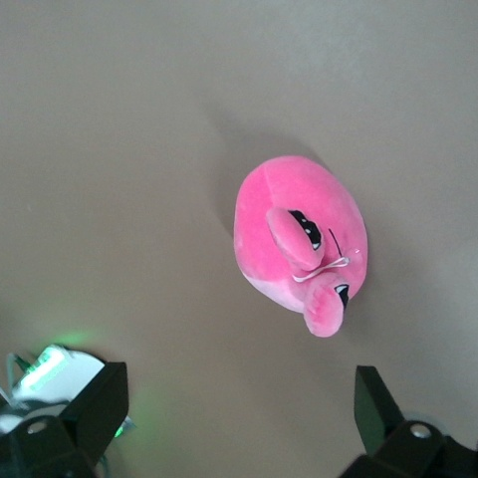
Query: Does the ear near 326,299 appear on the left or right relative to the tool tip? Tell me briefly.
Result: The ear near 326,299 lies to the gripper's right.
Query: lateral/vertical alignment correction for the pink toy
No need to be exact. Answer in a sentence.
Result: Relative to where the gripper currently aims, the pink toy lies 39mm to the right and 61mm up.
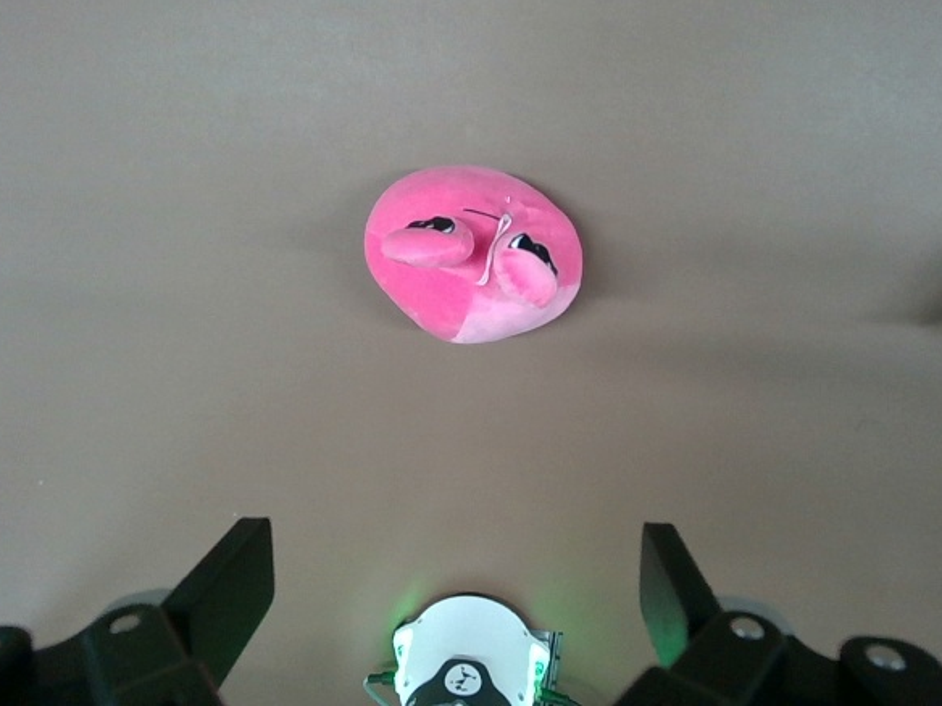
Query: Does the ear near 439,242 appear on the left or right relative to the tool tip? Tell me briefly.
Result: The ear near 439,242 lies to the gripper's left.
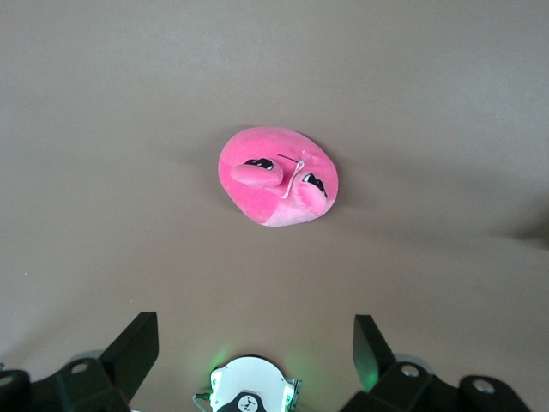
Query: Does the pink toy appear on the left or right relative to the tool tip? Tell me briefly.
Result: The pink toy lies to the gripper's right.
